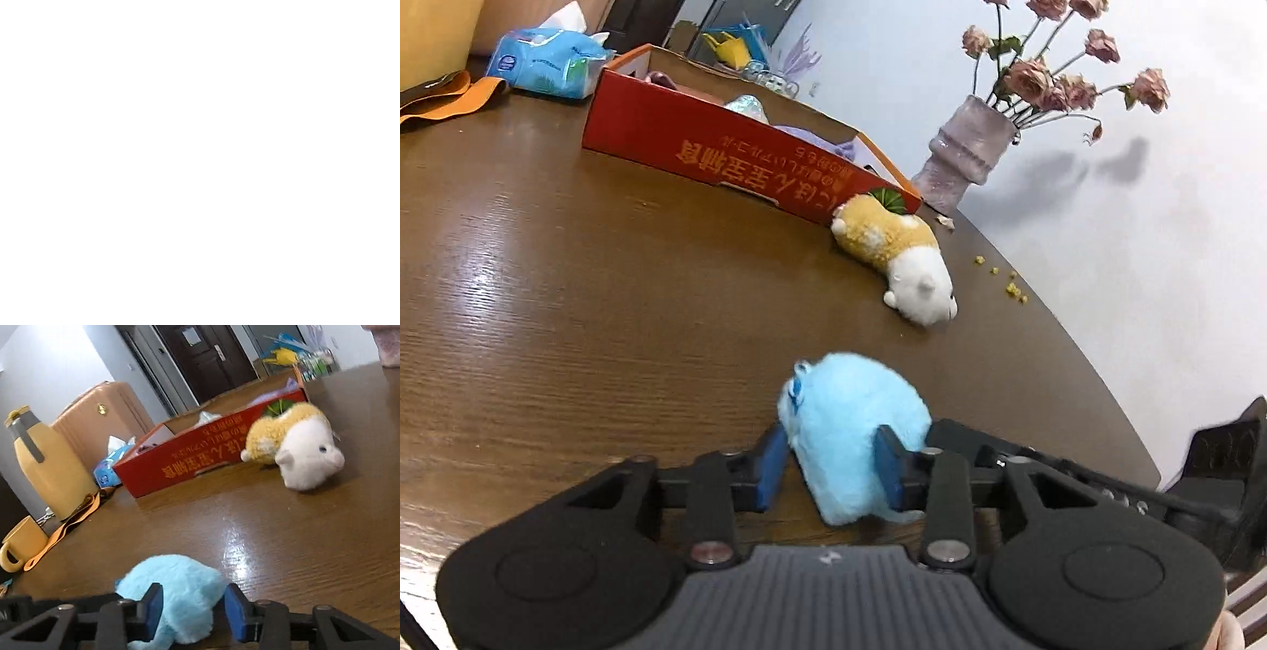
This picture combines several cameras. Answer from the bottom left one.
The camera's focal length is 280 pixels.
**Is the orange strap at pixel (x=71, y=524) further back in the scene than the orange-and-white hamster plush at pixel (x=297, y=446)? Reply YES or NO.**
YES

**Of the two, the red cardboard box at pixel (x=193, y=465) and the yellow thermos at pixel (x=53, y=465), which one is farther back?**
the yellow thermos

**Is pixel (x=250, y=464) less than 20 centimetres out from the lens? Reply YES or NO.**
NO

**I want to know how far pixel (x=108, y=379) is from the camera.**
270.3 centimetres

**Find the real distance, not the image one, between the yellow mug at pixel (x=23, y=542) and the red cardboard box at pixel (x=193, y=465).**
41.5 centimetres

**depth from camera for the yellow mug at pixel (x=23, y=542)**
50.3 centimetres

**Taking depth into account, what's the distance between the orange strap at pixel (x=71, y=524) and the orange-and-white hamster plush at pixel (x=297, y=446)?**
50.5 centimetres

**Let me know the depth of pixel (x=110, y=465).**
60.5 centimetres

